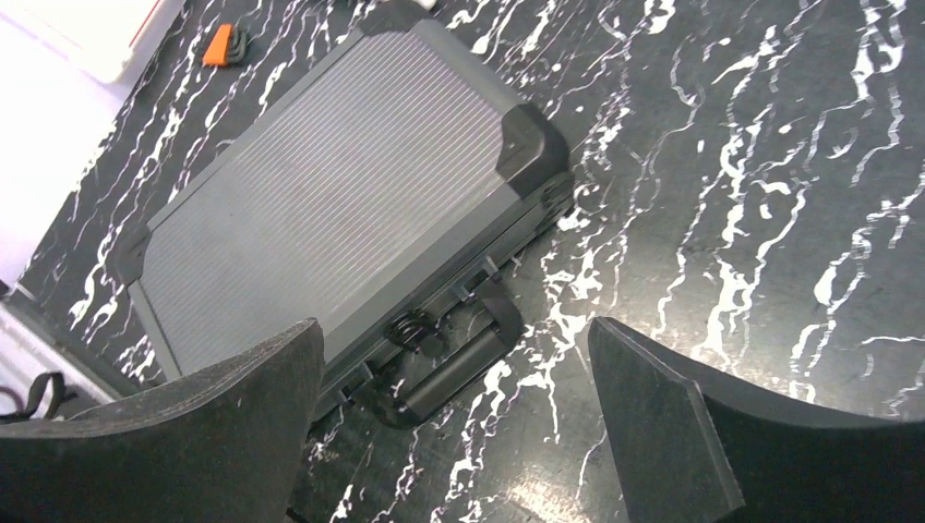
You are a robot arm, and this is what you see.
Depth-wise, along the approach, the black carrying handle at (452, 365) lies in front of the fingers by 93 mm.
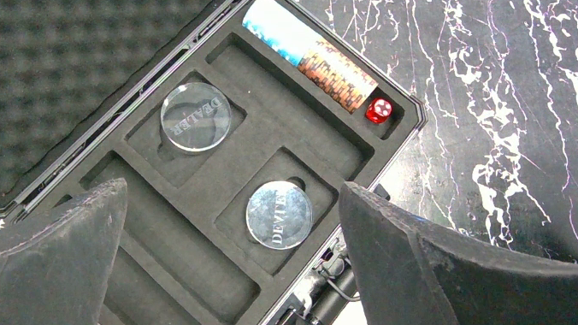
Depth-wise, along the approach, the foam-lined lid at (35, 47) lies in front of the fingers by 162 mm.
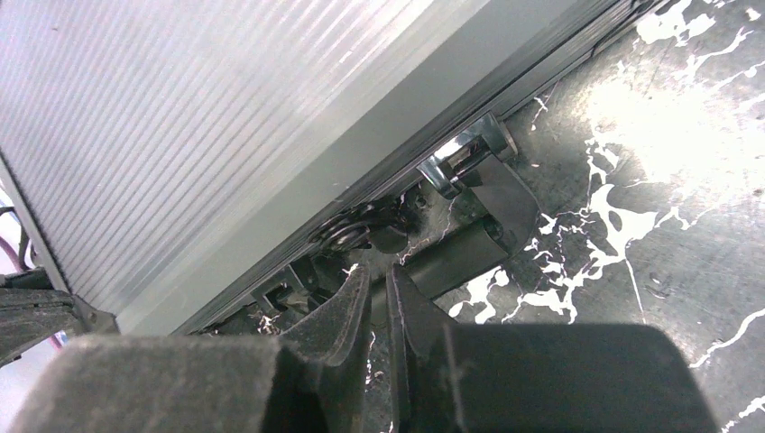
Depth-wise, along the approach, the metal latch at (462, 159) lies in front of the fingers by 37 mm.
